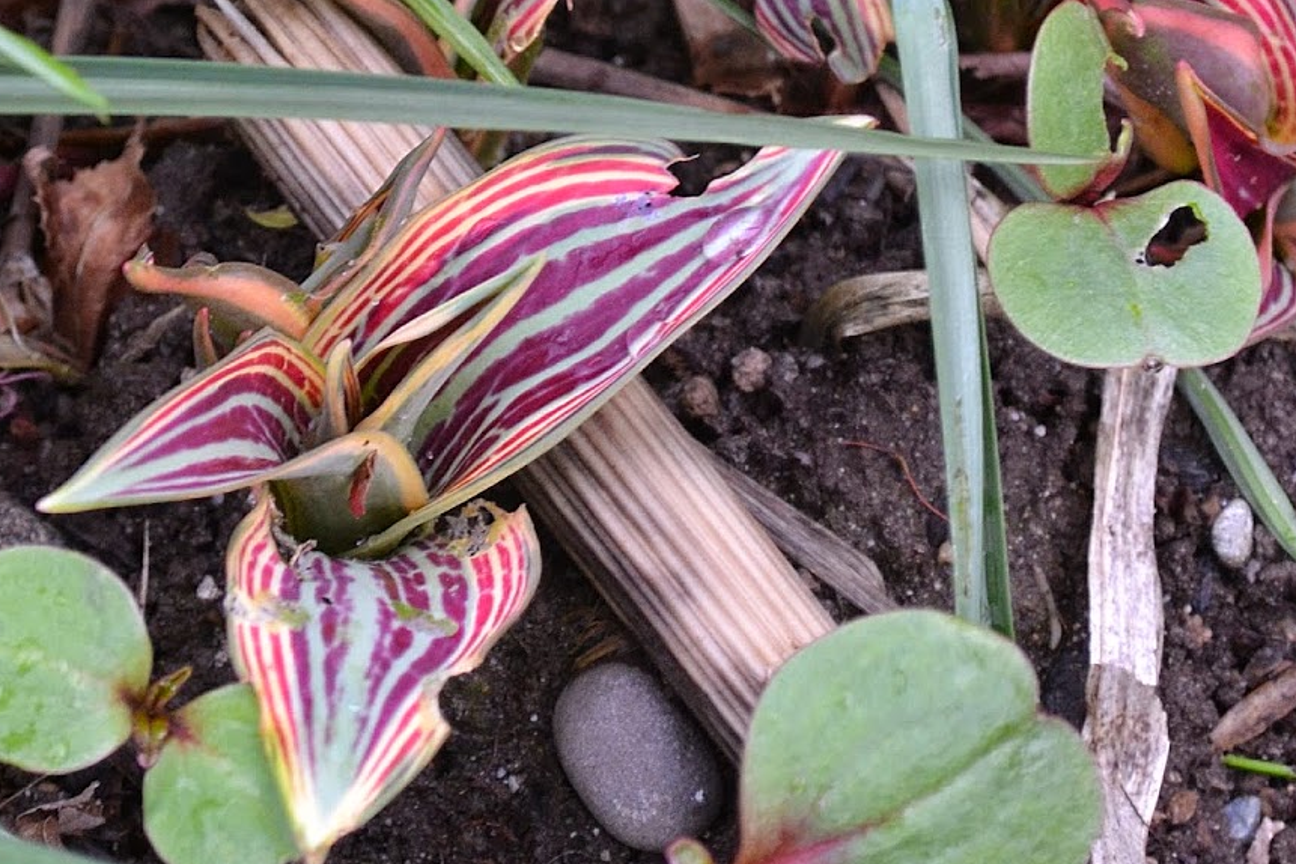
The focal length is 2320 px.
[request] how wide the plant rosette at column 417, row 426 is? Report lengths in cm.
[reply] 6.1 cm
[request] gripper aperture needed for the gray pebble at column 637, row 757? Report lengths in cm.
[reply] 1.3 cm
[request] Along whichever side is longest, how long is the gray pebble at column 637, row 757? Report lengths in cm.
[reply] 2.0 cm
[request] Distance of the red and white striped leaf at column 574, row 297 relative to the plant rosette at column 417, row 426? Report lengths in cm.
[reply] 1.9 cm
